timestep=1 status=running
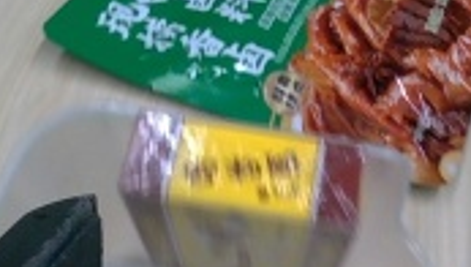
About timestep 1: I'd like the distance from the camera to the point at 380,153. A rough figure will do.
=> approx. 19 cm
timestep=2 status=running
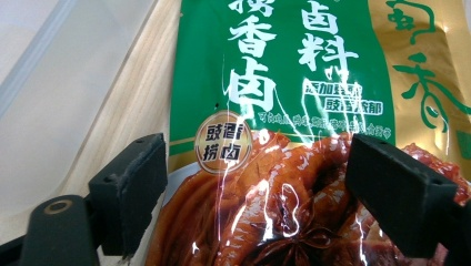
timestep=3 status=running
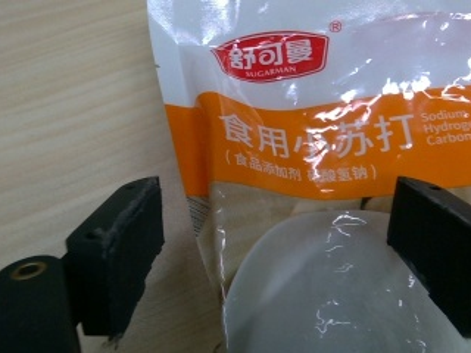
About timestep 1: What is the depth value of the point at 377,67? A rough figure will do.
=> approx. 32 cm
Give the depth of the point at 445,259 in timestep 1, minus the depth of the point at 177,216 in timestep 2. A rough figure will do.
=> 17 cm
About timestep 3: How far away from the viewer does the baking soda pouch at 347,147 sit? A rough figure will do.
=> approx. 12 cm
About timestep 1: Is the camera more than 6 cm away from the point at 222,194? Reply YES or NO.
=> YES
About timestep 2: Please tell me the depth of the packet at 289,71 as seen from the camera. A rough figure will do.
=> approx. 11 cm
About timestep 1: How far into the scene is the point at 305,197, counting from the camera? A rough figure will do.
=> approx. 15 cm
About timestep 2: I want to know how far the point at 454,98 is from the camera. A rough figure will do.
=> approx. 11 cm
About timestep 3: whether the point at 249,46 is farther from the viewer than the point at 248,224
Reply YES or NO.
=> YES
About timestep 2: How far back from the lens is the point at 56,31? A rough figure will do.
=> approx. 12 cm
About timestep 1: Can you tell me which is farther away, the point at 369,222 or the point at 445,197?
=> the point at 445,197
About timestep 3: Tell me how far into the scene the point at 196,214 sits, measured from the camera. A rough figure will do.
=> approx. 10 cm
